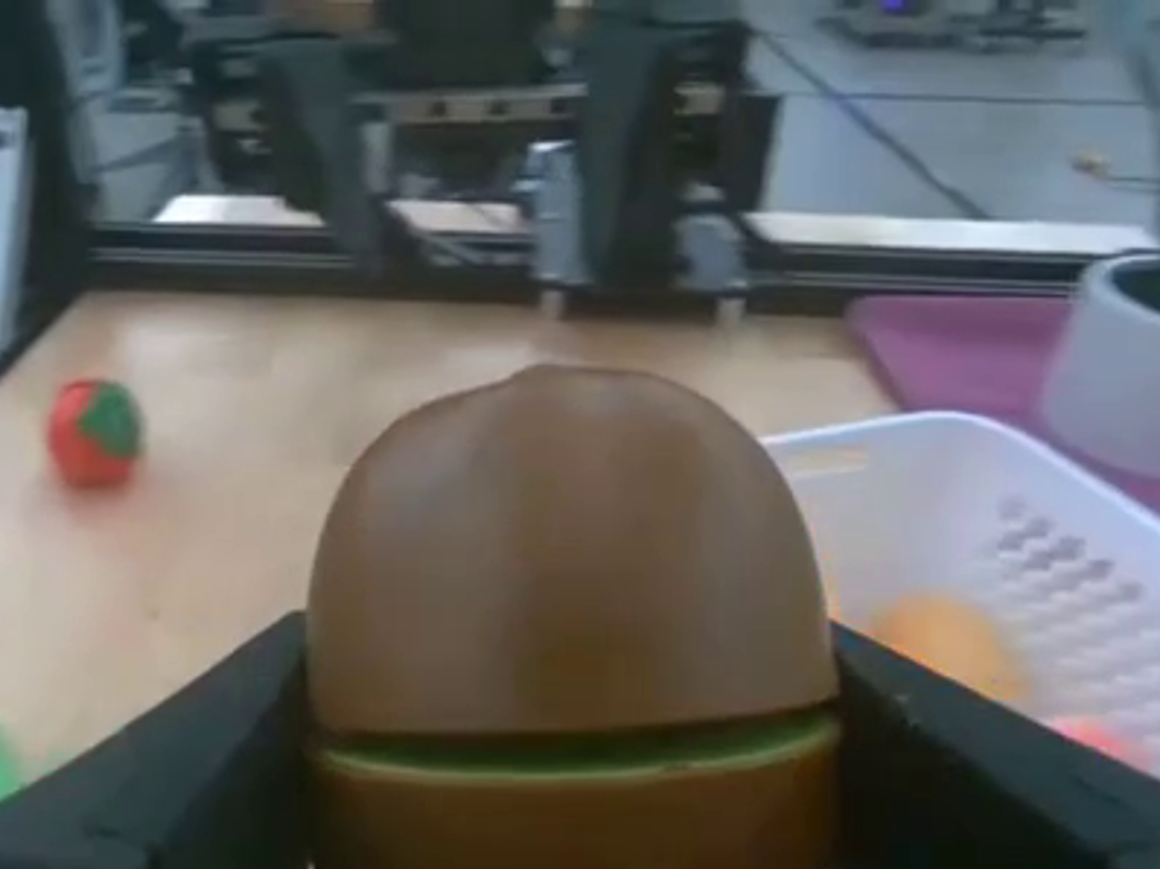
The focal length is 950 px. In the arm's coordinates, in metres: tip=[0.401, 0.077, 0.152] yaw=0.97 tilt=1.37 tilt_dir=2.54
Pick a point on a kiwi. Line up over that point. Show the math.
Kiwi: pixel (572, 701)
Spot straight below the gripper: (554, 680)
Gap right in the image ~ -0.002 m
Gap up in the image ~ -0.026 m
Image right, in the arm's axes = (cos(yaw), sin(yaw)) = (cos(0.97), sin(0.97)) = (0.565, 0.825)
Image up, in the arm's axes = (-sin(yaw), cos(yaw)) = (-0.825, 0.565)
Move = gap right * image right + gap up * image up = -0.002 * (0.565, 0.825) + (-0.026) * (-0.825, 0.565) = (0.020, -0.016) m
New position = tip + move = (0.401, 0.077) + (0.020, -0.016) = (0.421, 0.061) m
Distance to move = sqrt(0.020**2 + (-0.016)**2) = 0.026 m
Lined up to begin with (within 0.02 m)? 0.026 >= 0.02, so no
